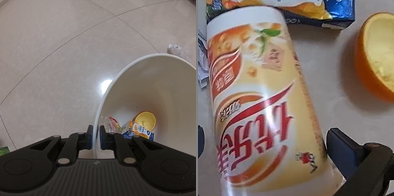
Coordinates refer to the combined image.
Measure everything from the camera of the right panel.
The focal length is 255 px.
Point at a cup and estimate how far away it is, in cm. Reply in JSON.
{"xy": [264, 97], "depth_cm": 11.4}
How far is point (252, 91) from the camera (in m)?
0.116
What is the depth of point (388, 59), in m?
0.180
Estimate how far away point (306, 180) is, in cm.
10.2
